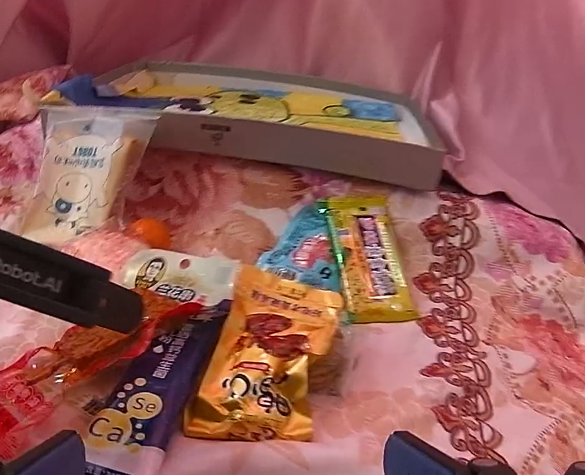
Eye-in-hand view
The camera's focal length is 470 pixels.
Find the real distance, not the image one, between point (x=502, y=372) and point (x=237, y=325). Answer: About 18.2 centimeters
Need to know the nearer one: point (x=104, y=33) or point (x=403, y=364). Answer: Point (x=403, y=364)
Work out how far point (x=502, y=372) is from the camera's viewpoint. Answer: About 28.4 centimeters
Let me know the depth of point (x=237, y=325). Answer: About 24.4 centimeters
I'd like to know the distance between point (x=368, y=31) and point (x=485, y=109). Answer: About 17.6 centimeters
